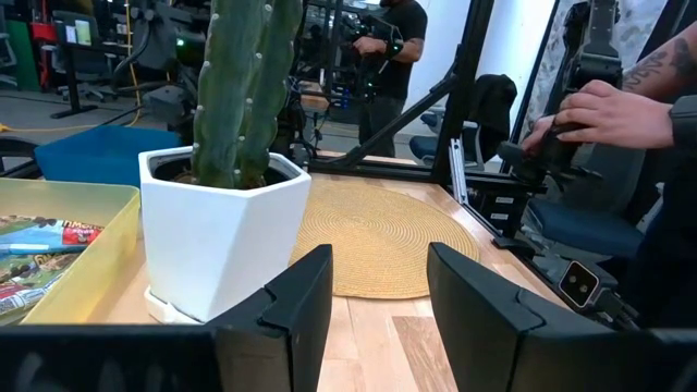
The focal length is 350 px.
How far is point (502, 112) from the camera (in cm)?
254.5
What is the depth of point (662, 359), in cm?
3.5
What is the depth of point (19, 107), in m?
3.566
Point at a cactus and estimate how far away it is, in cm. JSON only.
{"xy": [253, 28], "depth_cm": 24.2}
